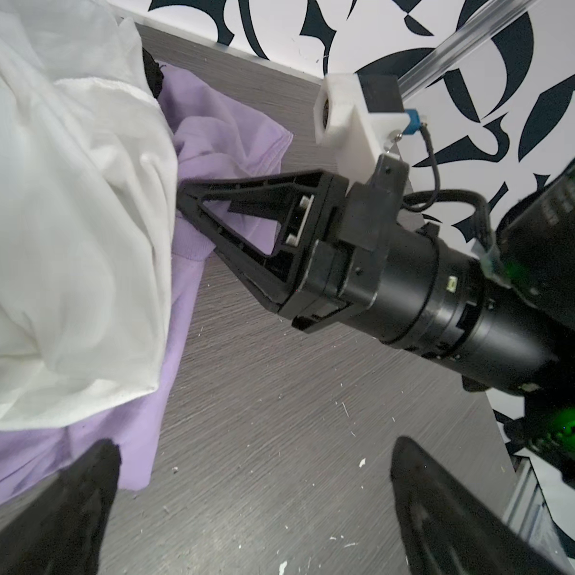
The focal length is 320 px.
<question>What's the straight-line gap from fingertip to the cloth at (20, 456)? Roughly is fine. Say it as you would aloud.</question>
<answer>seven inches</answer>
